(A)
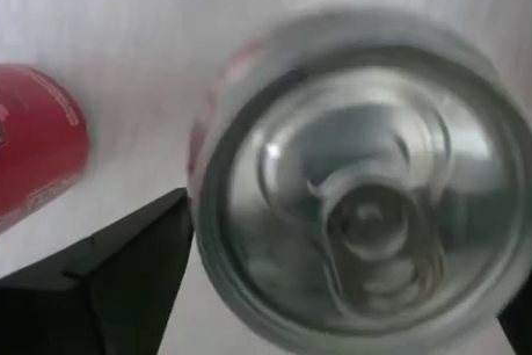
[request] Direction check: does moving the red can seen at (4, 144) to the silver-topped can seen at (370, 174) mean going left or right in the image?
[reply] right
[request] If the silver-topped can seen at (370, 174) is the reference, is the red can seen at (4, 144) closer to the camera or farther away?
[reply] farther
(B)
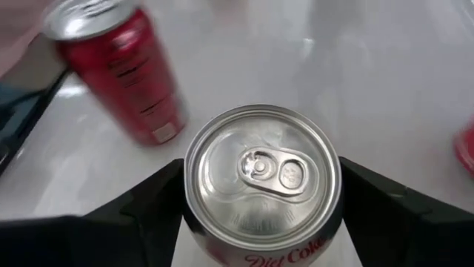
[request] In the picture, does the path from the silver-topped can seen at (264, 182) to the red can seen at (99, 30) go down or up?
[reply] up
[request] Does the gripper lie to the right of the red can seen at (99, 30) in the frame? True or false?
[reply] true
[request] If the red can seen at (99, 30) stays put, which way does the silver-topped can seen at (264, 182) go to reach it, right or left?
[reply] left
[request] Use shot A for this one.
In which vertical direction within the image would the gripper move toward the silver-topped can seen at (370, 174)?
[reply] up
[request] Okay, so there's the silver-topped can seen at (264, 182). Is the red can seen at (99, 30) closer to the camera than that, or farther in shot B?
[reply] farther
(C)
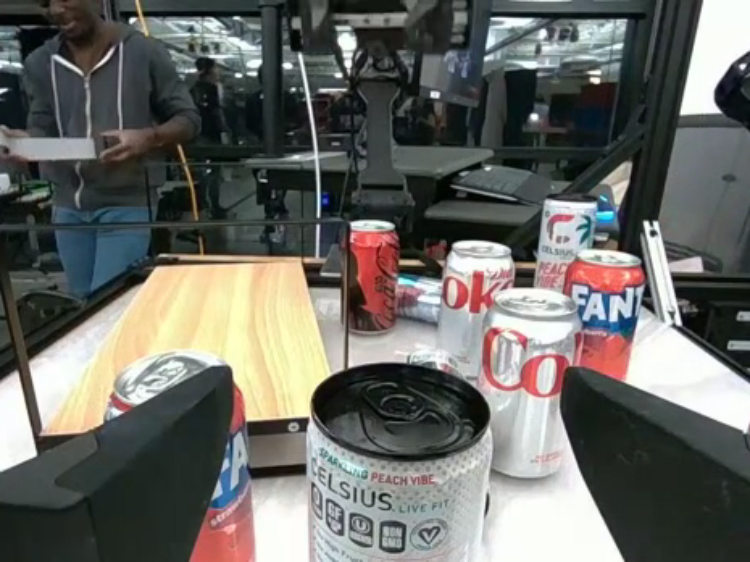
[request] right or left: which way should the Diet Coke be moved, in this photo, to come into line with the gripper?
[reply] left
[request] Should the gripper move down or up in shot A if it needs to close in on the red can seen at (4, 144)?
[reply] up
